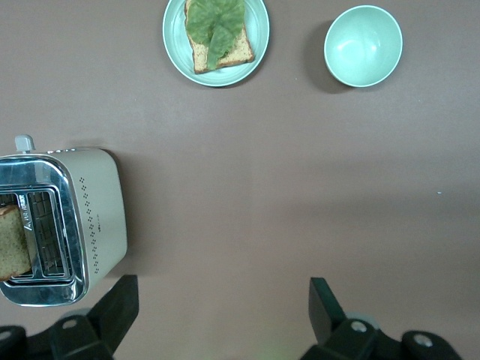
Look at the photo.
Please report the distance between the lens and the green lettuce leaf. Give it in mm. 525 mm
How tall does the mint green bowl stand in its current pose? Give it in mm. 51 mm
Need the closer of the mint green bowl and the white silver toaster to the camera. The white silver toaster
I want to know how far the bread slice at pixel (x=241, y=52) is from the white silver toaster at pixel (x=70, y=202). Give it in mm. 390 mm
